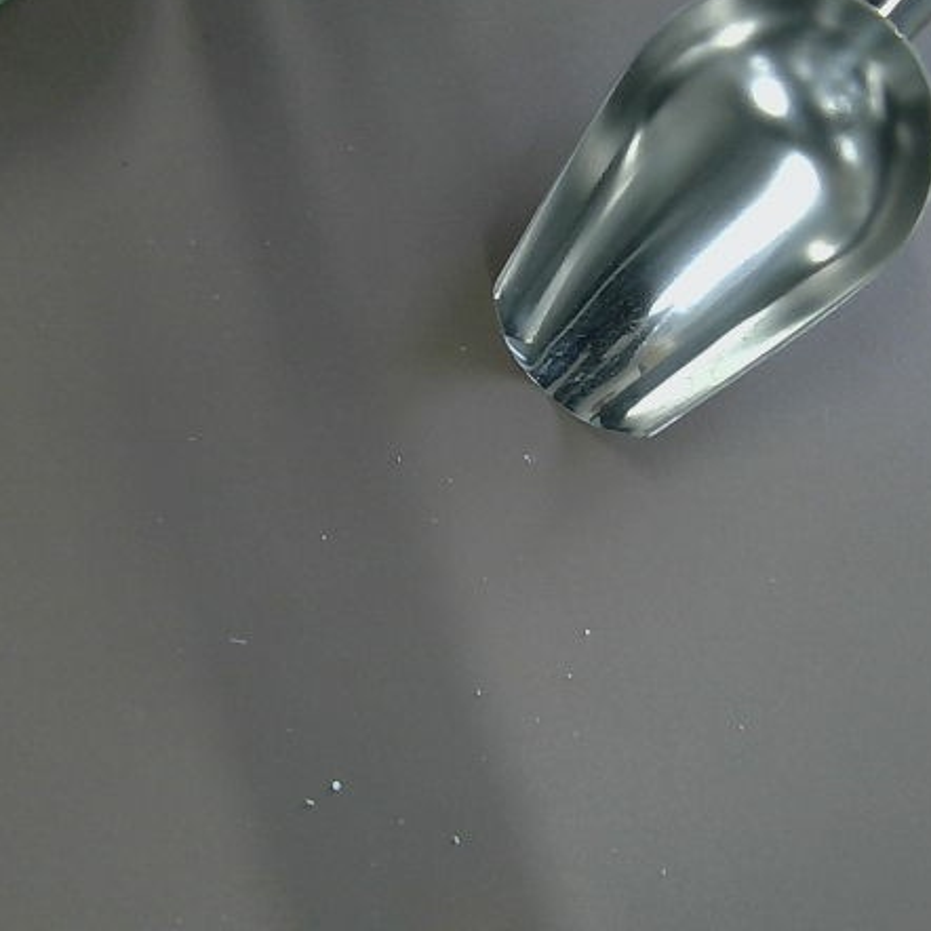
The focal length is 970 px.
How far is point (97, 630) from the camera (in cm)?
33.8
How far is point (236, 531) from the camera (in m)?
0.335
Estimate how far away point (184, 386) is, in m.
0.334
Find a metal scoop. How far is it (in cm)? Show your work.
Pixel: (734, 215)
Edge pixels: (635, 57), (903, 241)
Size in pixels = √((903 − 635)² + (241 − 57)²) = 325 px
Actual size ≈ 10.2 cm
Depth = focal length × actual size / size in pixels = 970 × 10.2 / 325 = 30.4 cm
